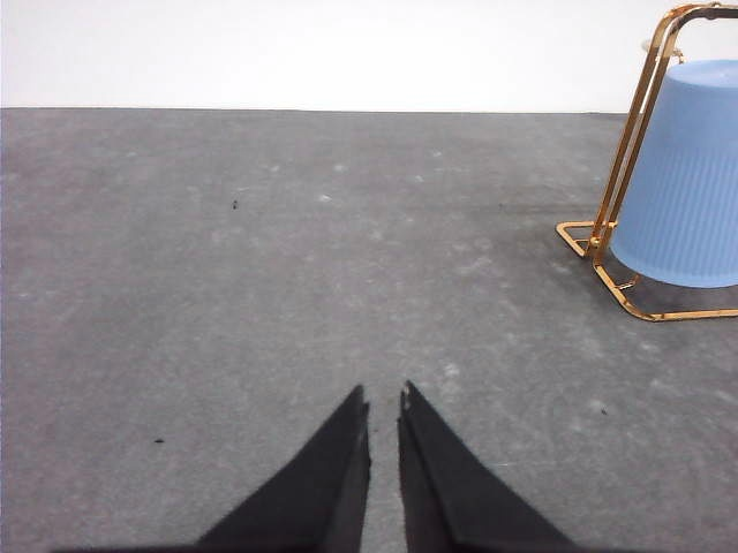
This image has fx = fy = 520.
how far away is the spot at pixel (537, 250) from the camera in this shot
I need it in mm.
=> Depth: 410 mm.
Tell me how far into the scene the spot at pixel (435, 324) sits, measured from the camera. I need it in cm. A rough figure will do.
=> About 33 cm.
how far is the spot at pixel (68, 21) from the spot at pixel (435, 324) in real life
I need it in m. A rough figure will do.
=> Somewhere around 0.59 m.
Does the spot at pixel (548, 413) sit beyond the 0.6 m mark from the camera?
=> No
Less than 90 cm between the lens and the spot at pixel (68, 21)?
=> Yes
